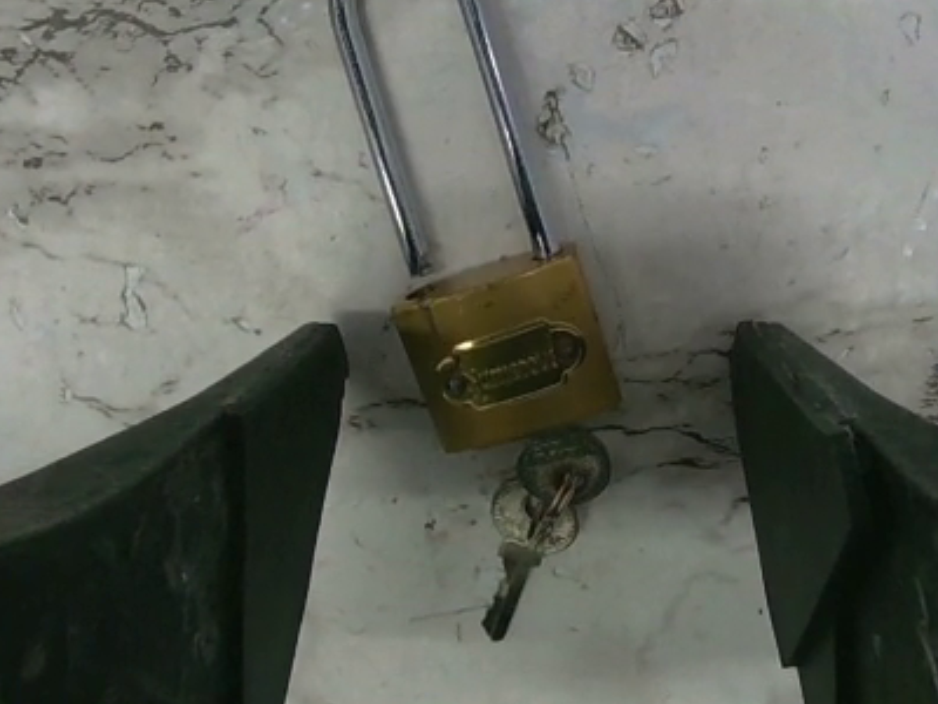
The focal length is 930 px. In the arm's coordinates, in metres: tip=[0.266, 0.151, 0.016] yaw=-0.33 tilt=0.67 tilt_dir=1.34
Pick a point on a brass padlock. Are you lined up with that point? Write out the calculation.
Brass padlock: pixel (505, 341)
Spot straight below the gripper: (536, 340)
Error right in the image: about -0.003 m
Error up in the image: about 0.002 m
Image right, in the arm's axes = (cos(yaw), sin(yaw)) = (cos(-0.33), sin(-0.33)) = (0.946, -0.324)
Image up, in the arm's axes = (-sin(yaw), cos(yaw)) = (0.324, 0.946)
Move = error right * image right + error up * image up = -0.003 * (0.946, -0.324) + 0.002 * (0.324, 0.946) = (-0.002, 0.003) m
Goal = tip + move = (0.266, 0.151) + (-0.002, 0.003) = (0.264, 0.154) m
Distance to move = sqrt((-0.002)^2 + 0.003^2) = 0.004 m
Lined up (within 0.02 m)? 0.004 < 0.02, so yes
